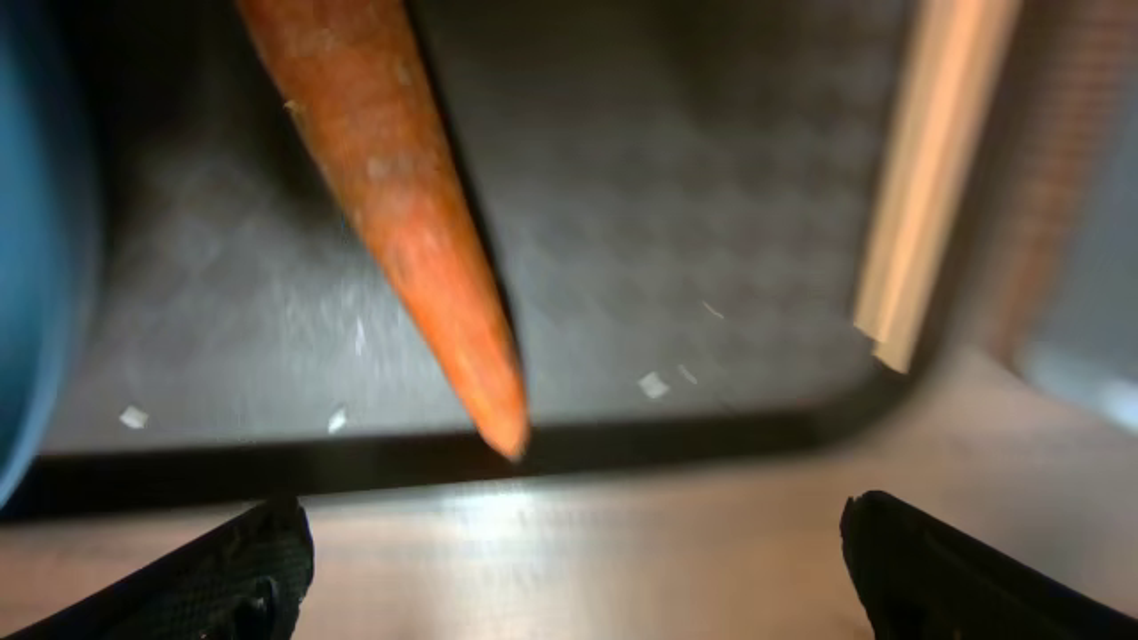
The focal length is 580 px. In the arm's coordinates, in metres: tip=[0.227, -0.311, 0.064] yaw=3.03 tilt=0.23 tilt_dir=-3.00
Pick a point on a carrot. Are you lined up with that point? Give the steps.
Carrot: pixel (338, 52)
Where the gripper would land: (521, 373)
Offset right in the picture: about -0.031 m
Offset up in the picture: about 0.073 m
Picture right, in the arm's axes = (cos(yaw), sin(yaw)) = (cos(3.03), sin(3.03)) = (-0.994, 0.111)
Picture up, in the arm's axes = (-sin(yaw), cos(yaw)) = (-0.111, -0.994)
Move = offset right * picture right + offset up * picture up = -0.031 * (-0.994, 0.111) + 0.073 * (-0.111, -0.994) = (0.023, -0.076) m
Target = tip + move = (0.227, -0.311) + (0.023, -0.076) = (0.250, -0.387) m
Length of the move = sqrt(0.023^2 + (-0.076)^2) = 0.079 m
Lined up (within 0.02 m)? 0.079 >= 0.02, so no
